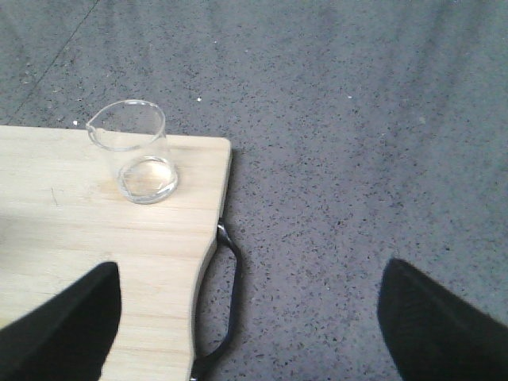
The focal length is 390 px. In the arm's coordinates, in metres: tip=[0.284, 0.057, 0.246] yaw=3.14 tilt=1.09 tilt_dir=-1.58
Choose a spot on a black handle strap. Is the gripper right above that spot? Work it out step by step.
Black handle strap: pixel (202, 365)
Spot straight below the gripper: below the picture
Error right in the picture ≈ -0.031 m
Error up in the picture ≈ 0.016 m
Picture right, in the arm's axes = (cos(yaw), sin(yaw)) = (cos(3.14), sin(3.14)) = (-1.000, 0.002)
Picture up, in the arm's axes = (-sin(yaw), cos(yaw)) = (-0.002, -1.000)
Move = error right × picture right + error up × picture up = -0.031 × (-1.000, 0.002) + 0.016 × (-0.002, -1.000) = (0.031, -0.016) m
New position = tip + move = (0.284, 0.057) + (0.031, -0.016) = (0.315, 0.041) m
Distance to move = √(0.031² + (-0.016)²) = 0.035 m
Lined up (within 0.02 m)? 0.035 ≥ 0.02, so no
